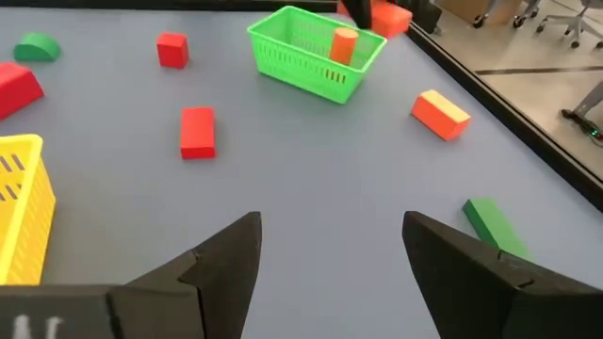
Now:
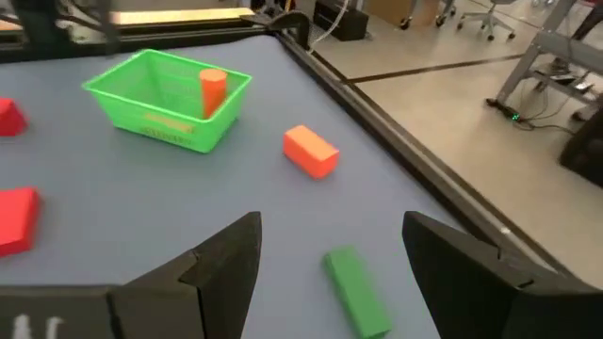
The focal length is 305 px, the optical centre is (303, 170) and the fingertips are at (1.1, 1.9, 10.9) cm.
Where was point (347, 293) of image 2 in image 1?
[491, 233]
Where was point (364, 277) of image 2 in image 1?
[510, 222]
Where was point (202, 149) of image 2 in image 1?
[340, 100]
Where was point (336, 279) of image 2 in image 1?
[480, 221]
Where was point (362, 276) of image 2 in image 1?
[508, 221]
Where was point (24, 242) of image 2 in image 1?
[212, 150]
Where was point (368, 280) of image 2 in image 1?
[515, 225]
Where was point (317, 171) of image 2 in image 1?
[448, 133]
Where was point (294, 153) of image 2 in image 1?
[425, 114]
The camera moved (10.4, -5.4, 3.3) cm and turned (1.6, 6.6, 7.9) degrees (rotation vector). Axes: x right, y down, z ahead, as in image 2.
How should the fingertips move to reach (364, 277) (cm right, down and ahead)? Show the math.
Match in image 1: (510, 222)
Lens distortion: small
Without the rotation = (510, 222) rotated by (-1.6, -6.6, -7.9) degrees = (468, 202)
Disparity in x = 468 − 364 = 104 px
Pixels from centre = 468 − 303 = 165 px
Depth = (focal length × move right − pixels from centre × move ahead) ÷ disparity = (305 × 10.4 − 165 × 3.3) ÷ 104 = (3172 − 544.5) ÷ 104 = 2627.5 ÷ 104 = 25.3 cm
Right of the camera = (x − centre x) × depth ÷ focal length = (364 − 303) × 25.3 ÷ 305 = 5.1 cm
Down from the camera = (y − centre y) × depth ÷ focal length = (277 − 170) × 25.3 ÷ 305 = 8.9 cm
Offset = (right, down, depth) − fingertips = (5.1, 8.9, 25.3) − (1.1, 1.9, 10.9) = (4.0, 7.0, 14.4) cm
Between the fingers? no
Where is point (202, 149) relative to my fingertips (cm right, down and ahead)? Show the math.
Match in image 1: (340, 100)
Lens distortion: small
Without the rotation = (340, 100) rotated by (-1.6, -6.6, -7.9) degrees = (295, 107)
Disparity in x = 295 − 202 = 93 px
Pixels from centre = 295 − 303 = -8 px
Depth = (focal length × move right − pixels from centre × move ahead) ÷ disparity = (305 × 10.4 − (-8) × 3.3) ÷ 93 = (3172 − (-26.4)) ÷ 93 = 3198.4 ÷ 93 = 34.4 cm
Right of the camera = (x − centre x) × depth ÷ focal length = (202 − 303) × 34.4 ÷ 305 = -11.4 cm
Down from the camera = (y − centre y) × depth ÷ focal length = (149 − 170) × 34.4 ÷ 305 = -2.4 cm
Offset = (right, down, depth) − fingertips = (-11.4, -2.4, 34.4) − (1.1, 1.9, 10.9) = (-12.5, -4.3, 23.5) cm
Between the fingers? no
